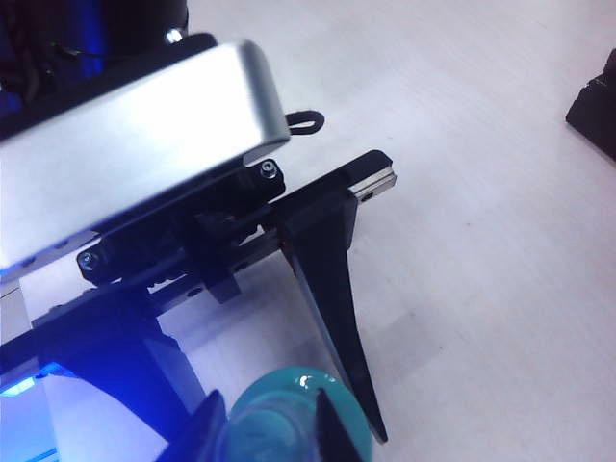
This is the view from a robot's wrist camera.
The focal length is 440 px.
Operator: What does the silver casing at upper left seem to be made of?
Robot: Metal, probably aluminium
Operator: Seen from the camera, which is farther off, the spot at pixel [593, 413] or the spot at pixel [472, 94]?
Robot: The spot at pixel [472, 94].
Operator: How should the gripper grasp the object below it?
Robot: Centre the fingers over it and close them gently on opposite sides so it doesn't slip or tip.
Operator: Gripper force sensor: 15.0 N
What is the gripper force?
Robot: 15.0 N
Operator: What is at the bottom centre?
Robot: It is a shiny, round teal object, partly hidden by the gripper.
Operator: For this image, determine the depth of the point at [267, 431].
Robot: 3.8 in.
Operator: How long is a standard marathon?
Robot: About 42.2 kilometres
